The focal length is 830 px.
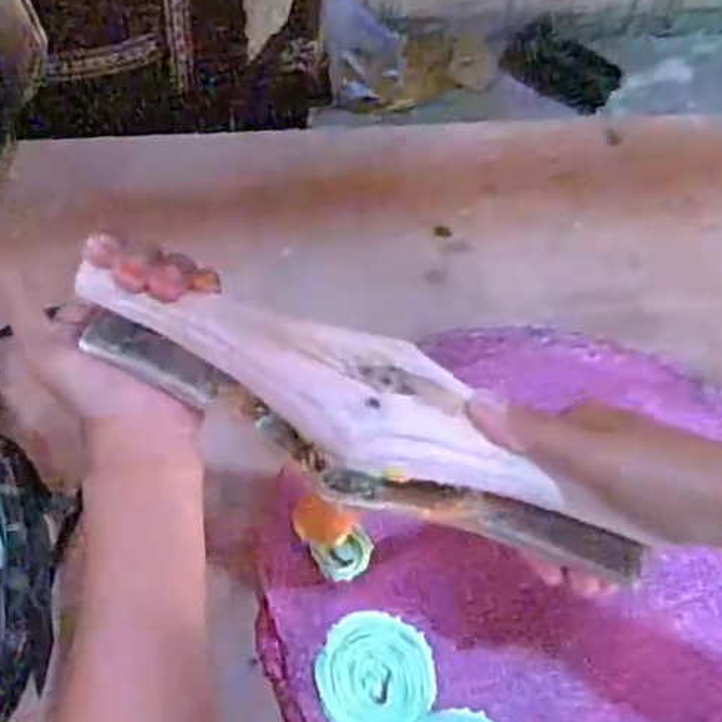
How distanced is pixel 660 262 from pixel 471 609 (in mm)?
327

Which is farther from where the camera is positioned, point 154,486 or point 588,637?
point 588,637

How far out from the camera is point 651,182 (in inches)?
27.83

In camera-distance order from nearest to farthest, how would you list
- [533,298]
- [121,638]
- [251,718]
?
[121,638] → [251,718] → [533,298]

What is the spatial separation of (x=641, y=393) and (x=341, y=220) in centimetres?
25.8

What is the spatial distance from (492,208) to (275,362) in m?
0.37

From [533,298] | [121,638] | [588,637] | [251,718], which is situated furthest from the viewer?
[533,298]

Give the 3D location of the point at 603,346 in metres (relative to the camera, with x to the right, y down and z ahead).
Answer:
(0.175, -0.007, 0.633)

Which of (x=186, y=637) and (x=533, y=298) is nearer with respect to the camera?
(x=186, y=637)

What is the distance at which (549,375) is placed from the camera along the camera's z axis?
62.3 centimetres

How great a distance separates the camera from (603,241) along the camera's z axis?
689 millimetres

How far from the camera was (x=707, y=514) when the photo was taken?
1.163ft

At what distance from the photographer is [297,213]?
66.4 centimetres

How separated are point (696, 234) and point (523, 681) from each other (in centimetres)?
38.4

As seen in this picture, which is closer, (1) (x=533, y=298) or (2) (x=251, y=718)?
(2) (x=251, y=718)

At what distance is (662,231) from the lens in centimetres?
69.3

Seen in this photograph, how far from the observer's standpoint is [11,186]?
63.5 cm

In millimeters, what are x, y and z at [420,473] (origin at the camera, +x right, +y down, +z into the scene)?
(25, 51, 371)

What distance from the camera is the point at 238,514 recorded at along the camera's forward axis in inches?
21.36

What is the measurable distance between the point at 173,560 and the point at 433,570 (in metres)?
0.19

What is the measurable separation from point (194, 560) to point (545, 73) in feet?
2.09

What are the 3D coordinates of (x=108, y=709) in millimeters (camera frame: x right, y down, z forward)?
(-122, 168, 376)

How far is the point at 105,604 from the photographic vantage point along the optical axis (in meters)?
0.39
